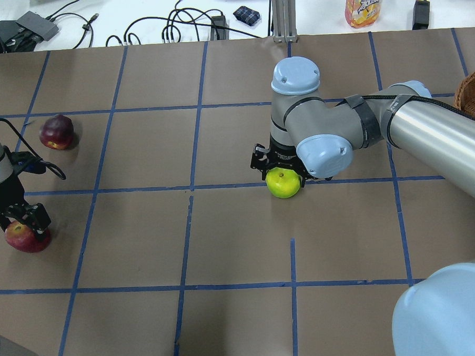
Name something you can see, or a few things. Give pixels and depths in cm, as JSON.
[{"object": "aluminium frame post", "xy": [284, 19], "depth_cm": 99.6}, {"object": "orange juice bottle", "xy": [359, 13], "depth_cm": 114.6}, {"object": "black power adapter", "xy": [421, 9], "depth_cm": 117.4}]
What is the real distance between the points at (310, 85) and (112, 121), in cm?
65.6
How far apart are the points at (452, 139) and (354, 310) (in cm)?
45.7
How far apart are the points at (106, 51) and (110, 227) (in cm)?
56.6
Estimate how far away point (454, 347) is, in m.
0.207
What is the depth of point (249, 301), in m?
0.774
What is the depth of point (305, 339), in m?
0.739
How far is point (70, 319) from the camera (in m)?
0.777
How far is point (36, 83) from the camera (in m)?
1.061
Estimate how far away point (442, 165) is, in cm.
43.4
